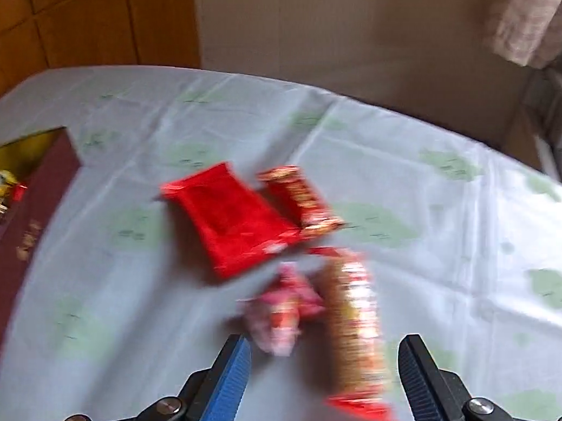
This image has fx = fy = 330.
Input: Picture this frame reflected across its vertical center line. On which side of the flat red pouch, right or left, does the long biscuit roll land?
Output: Left
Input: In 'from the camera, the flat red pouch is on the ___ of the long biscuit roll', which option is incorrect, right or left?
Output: Right
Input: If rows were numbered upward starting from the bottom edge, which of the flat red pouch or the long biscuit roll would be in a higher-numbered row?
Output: The flat red pouch
